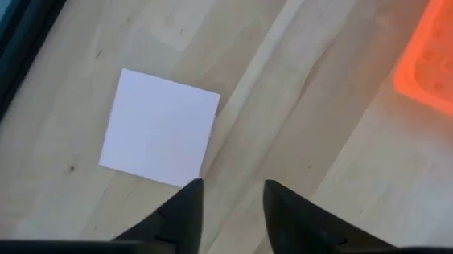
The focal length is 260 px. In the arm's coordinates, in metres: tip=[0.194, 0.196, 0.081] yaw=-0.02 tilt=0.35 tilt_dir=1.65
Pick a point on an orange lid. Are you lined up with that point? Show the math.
Orange lid: at (430, 71)
Where the gripper would land: (228, 171)
Offset right in the picture ≈ 0.150 m
Offset up in the picture ≈ 0.075 m
Picture right, in the arm's axes = (cos(yaw), sin(yaw)) = (cos(-0.02), sin(-0.02)) = (1.000, -0.020)
Picture up, in the arm's axes = (-sin(yaw), cos(yaw)) = (0.020, 1.000)
Move = offset right × picture right + offset up × picture up = 0.150 × (1.000, -0.020) + 0.075 × (0.020, 1.000) = (0.151, 0.072) m
Goal = tip + move = (0.194, 0.196) + (0.151, 0.072) = (0.345, 0.268) m
Distance to move = √(0.151² + 0.072²) = 0.167 m
Lined up (within 0.02 m)? 0.167 ≥ 0.02, so no
